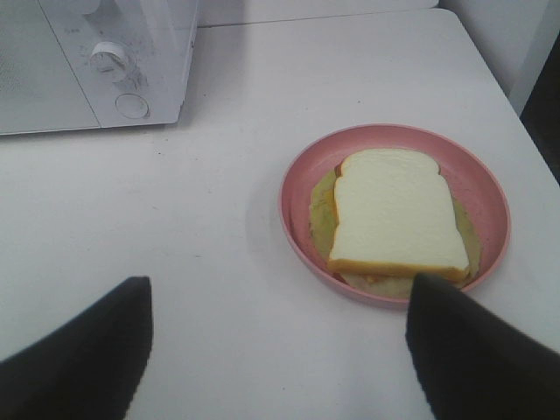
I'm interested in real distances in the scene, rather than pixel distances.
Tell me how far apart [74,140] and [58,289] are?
20.7cm

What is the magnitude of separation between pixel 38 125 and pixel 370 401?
0.461 metres

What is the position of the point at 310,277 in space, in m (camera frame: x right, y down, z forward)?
(0.027, 0.075, 0.387)

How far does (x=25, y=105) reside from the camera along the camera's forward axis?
495 mm

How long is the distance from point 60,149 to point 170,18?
0.661 ft

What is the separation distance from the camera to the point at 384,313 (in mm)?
361

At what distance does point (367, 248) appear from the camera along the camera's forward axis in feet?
1.155

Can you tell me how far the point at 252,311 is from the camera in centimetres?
37.1

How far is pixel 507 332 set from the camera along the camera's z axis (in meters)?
0.087

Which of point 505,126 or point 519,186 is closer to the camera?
point 519,186

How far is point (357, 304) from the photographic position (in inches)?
14.45

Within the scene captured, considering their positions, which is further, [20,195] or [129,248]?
[20,195]

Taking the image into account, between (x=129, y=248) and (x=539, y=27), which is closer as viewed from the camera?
(x=129, y=248)

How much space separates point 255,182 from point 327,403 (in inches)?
9.02

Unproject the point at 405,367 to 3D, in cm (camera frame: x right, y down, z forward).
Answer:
(9.5, 13.1, 33.2)

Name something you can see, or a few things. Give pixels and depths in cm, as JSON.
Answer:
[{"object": "sandwich", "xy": [397, 214], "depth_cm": 37.2}, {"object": "round pink plate", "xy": [297, 197], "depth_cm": 43.7}]

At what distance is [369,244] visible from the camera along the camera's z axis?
354 mm

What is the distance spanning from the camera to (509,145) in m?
0.476
